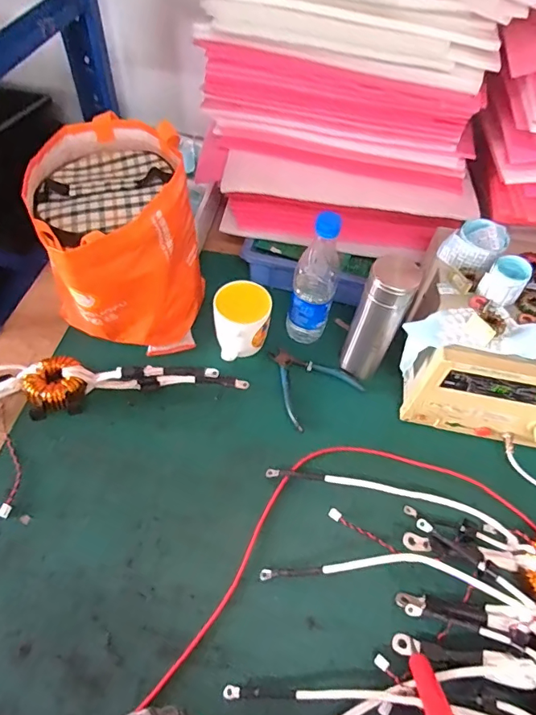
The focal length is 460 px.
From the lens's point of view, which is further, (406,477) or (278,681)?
(406,477)

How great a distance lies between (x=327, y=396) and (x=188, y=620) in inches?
13.49

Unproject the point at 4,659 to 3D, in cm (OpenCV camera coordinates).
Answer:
(-27.5, 31.5, 47.9)

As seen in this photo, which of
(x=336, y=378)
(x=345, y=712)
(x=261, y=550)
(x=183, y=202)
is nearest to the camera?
(x=345, y=712)

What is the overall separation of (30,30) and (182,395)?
578 millimetres

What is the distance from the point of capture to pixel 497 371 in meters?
0.543

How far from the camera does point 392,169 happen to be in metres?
0.725

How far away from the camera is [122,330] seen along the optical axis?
0.683 meters

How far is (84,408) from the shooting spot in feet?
2.045

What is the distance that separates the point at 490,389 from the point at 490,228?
0.218 meters

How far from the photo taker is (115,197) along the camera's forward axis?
1.878 ft

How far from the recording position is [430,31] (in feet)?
1.889

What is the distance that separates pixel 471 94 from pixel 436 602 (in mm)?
623

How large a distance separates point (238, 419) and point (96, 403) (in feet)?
0.643

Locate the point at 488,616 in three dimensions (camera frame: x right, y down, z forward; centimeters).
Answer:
(24.7, 29.0, 51.6)

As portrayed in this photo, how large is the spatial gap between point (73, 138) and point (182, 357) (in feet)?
1.106

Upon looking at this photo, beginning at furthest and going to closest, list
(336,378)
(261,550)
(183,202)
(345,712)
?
(336,378)
(183,202)
(261,550)
(345,712)

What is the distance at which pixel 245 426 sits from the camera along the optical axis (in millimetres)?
647

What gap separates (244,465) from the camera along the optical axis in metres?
0.616

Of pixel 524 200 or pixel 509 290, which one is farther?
pixel 524 200

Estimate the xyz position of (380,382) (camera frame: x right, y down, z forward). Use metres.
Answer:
(0.174, 0.039, 0.712)

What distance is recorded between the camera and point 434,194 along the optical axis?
0.726m

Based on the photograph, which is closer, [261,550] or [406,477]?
[261,550]
